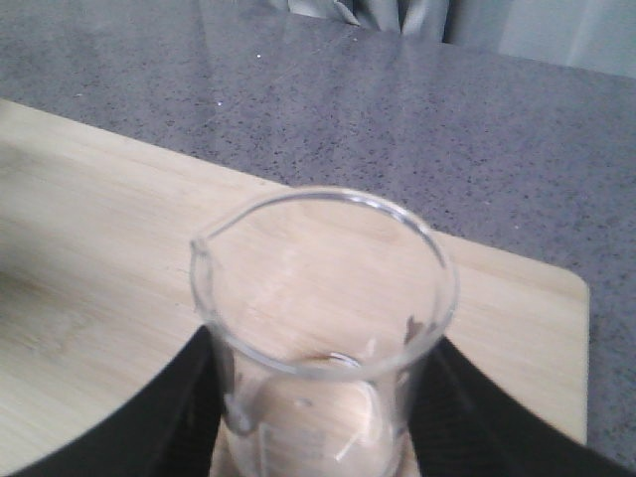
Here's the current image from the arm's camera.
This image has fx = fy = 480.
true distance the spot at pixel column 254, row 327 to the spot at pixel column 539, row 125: 274 millimeters
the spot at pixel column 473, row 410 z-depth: 78 millimeters
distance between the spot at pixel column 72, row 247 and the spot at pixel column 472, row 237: 170 millimeters
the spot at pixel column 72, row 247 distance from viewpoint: 180 millimeters
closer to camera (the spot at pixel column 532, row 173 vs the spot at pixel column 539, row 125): The spot at pixel column 532, row 173
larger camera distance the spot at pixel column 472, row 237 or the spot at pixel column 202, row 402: The spot at pixel column 472, row 237
